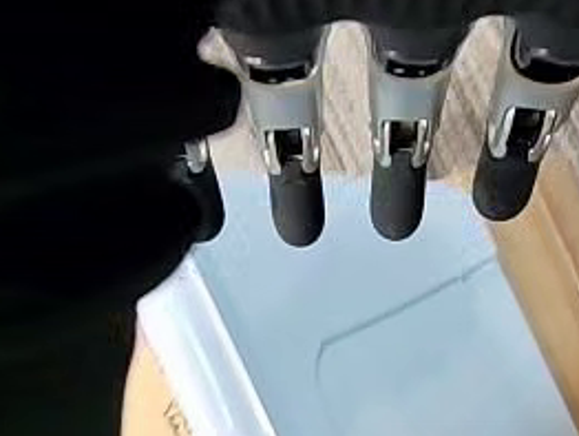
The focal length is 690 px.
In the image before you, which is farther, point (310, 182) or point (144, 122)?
point (310, 182)

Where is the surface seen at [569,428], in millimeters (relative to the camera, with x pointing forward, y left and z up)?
(442, -189, -141)

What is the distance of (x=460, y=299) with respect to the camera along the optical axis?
0.418 m

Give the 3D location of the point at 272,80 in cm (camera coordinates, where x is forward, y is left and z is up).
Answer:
(13.6, 0.3, 2.4)

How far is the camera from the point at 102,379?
64 mm

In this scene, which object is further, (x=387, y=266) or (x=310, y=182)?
(x=387, y=266)

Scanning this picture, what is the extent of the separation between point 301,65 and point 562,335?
1.378ft

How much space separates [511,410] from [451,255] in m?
0.103

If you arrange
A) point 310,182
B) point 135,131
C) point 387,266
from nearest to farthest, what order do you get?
point 135,131 → point 310,182 → point 387,266

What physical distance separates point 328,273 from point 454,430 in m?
0.112

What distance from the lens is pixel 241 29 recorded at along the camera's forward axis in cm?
9.6

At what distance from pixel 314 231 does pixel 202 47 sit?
11.8 cm

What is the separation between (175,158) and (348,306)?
286 mm

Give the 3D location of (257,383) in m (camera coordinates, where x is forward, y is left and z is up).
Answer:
(0.278, 0.013, -0.067)

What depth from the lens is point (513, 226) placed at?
507 millimetres

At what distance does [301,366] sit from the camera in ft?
0.986

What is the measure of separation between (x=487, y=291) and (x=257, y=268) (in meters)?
0.197

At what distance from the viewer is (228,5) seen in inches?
2.79

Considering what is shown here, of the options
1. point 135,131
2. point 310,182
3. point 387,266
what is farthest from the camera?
point 387,266

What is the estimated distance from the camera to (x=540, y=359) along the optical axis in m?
0.454

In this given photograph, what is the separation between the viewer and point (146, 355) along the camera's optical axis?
0.376 meters

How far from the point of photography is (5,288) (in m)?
0.056
